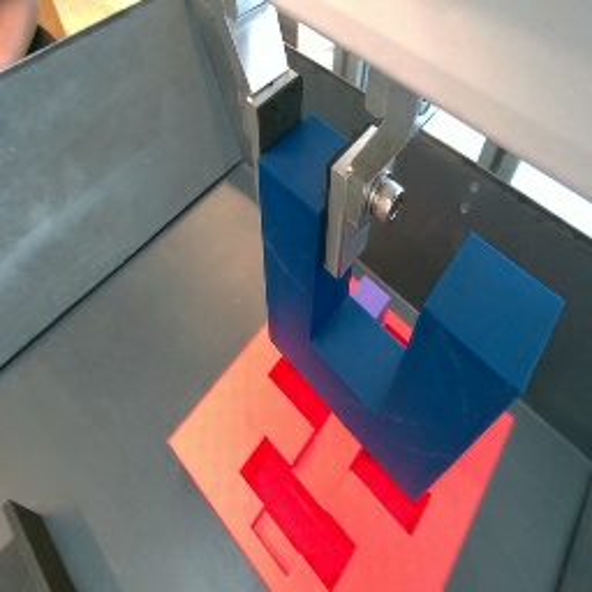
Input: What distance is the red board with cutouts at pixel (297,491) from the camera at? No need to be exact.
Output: 0.35 m
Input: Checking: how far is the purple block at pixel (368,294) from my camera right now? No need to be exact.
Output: 0.33 m
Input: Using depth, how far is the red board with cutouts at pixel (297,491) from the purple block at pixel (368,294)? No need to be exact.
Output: 0.16 m
